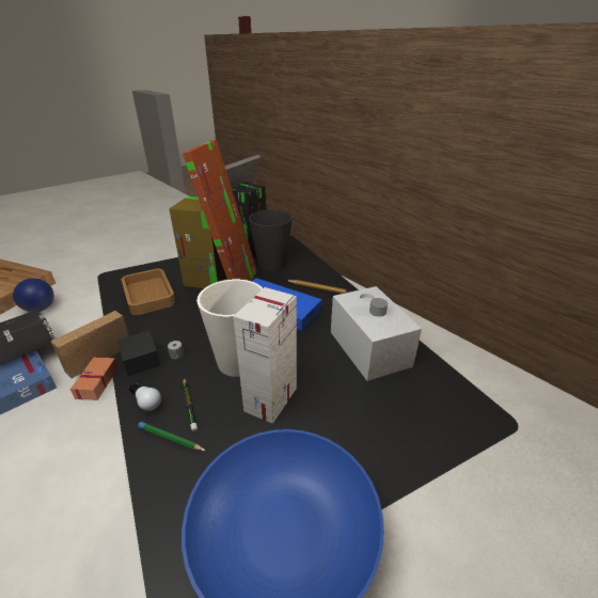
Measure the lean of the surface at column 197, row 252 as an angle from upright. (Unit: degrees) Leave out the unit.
0
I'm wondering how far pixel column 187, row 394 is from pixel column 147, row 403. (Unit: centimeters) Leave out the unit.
5.0
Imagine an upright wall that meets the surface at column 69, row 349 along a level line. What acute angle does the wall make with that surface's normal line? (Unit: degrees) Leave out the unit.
90
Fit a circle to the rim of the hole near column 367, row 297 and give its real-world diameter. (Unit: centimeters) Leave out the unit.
2.2
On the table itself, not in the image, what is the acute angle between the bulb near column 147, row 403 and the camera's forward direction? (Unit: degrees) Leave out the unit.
51
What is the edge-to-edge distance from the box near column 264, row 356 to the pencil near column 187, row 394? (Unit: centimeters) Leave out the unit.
5.9
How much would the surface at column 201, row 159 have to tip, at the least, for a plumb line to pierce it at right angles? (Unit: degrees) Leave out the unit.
77
